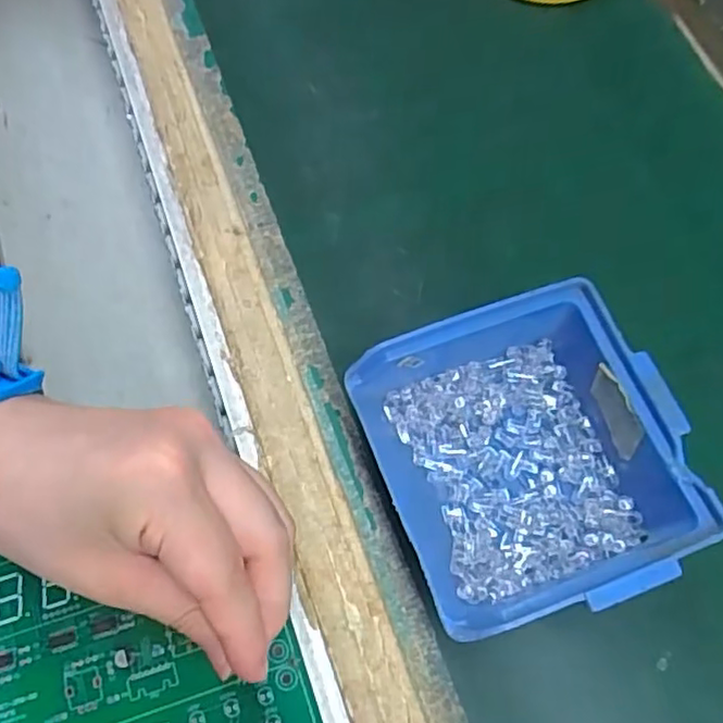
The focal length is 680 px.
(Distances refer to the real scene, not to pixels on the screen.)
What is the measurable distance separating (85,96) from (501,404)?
15.75 inches

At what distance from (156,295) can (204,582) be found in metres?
0.277

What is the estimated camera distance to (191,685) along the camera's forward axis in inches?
9.55

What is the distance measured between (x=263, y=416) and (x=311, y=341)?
0.126ft

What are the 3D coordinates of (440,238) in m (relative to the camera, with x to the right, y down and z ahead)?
(0.036, -0.056, 0.322)

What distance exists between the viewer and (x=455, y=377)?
0.272m

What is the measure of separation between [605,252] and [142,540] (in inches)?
9.33

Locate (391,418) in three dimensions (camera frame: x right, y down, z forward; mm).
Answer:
(11, 22, 266)

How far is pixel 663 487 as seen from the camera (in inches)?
10.25

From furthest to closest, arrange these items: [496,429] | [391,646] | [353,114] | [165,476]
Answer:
[353,114]
[496,429]
[391,646]
[165,476]

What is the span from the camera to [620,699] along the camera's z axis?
0.242m

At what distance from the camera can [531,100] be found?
13.83 inches

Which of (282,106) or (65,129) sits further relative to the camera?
(65,129)

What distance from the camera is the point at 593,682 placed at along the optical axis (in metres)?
0.243

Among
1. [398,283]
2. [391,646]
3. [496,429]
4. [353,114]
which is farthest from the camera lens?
[353,114]

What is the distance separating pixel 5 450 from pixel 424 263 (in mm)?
194

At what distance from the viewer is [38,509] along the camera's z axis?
0.190 m

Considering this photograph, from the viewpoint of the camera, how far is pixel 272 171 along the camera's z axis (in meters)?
0.322

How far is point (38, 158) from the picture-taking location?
0.467 meters

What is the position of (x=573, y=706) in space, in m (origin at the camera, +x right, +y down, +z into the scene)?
(0.073, 0.121, 0.238)

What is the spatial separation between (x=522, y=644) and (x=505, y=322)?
116 mm

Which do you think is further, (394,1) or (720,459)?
(394,1)

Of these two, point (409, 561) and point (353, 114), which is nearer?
point (409, 561)
